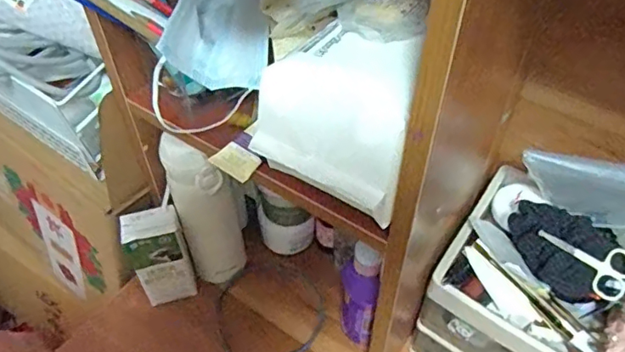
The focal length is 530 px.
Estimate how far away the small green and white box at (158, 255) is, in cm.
59.3
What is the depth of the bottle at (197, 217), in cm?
58.2
